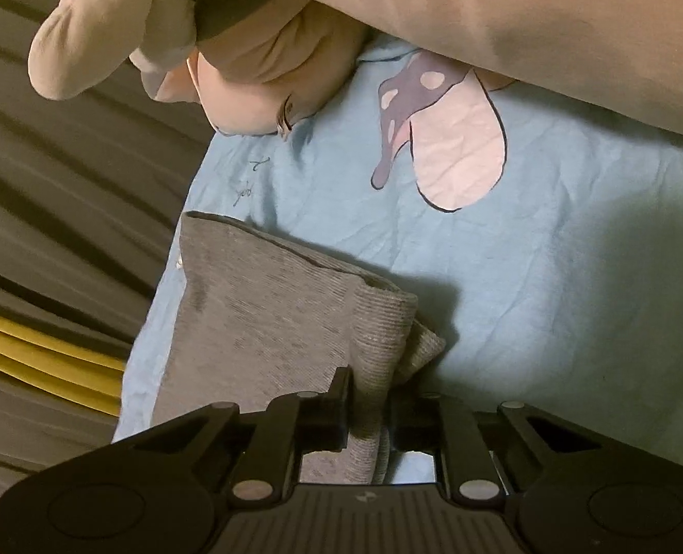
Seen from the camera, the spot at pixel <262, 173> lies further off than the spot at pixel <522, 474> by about 0.245 meters.
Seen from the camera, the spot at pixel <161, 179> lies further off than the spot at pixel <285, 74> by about 0.830 meters.
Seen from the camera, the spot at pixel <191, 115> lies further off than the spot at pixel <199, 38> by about 0.873 meters.
